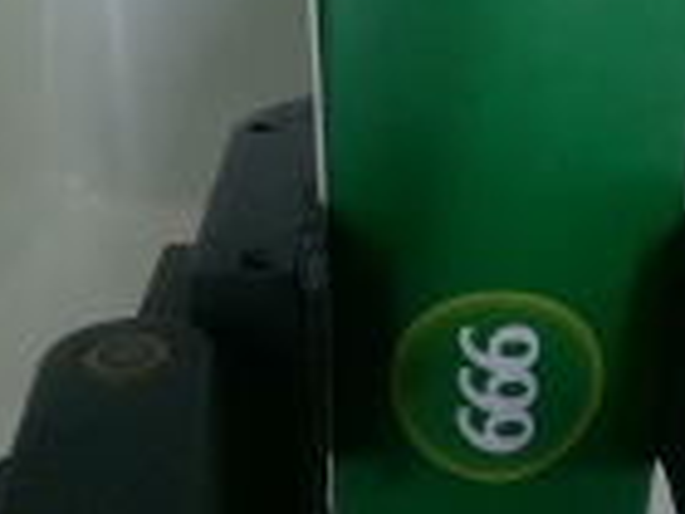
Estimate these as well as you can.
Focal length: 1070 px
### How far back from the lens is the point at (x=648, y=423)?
Approximately 9.1 cm

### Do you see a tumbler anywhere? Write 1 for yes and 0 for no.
0

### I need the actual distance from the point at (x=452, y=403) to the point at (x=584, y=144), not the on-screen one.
Approximately 2.5 cm

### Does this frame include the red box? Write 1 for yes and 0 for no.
0

